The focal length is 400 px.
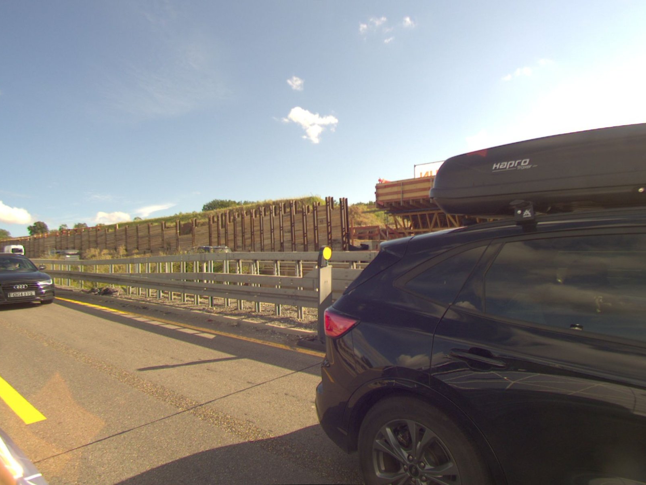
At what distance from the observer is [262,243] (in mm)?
32987

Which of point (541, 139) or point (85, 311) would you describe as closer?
point (541, 139)

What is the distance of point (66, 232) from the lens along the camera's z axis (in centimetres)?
6310

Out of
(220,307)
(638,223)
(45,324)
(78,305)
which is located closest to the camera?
(638,223)

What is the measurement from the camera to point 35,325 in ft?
27.3

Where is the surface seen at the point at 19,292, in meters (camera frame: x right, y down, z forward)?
(-8.16, 1.29, 10.75)

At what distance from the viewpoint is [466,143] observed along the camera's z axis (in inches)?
93.8

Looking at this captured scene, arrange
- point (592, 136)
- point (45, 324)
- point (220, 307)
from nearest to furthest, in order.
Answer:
point (592, 136) < point (45, 324) < point (220, 307)

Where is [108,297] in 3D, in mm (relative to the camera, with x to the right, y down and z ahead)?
(-6822, 1682, 12731)

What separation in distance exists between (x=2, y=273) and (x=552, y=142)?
42.8 ft

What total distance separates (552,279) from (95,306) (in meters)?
11.6

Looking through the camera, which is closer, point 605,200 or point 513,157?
point 605,200

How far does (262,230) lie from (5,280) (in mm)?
22793

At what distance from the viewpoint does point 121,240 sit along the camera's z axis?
5021 cm

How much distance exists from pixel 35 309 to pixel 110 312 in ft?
8.41

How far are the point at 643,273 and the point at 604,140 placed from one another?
0.66 meters

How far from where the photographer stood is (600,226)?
167 centimetres

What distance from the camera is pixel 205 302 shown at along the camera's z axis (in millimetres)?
10624

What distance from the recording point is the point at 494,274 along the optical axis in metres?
2.30

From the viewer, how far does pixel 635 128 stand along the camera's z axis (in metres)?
1.82

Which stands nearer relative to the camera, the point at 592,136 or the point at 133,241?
the point at 592,136

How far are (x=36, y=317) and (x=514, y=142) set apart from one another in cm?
1083

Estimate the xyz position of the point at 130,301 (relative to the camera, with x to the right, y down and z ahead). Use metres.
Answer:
(-5.43, 1.62, 11.30)
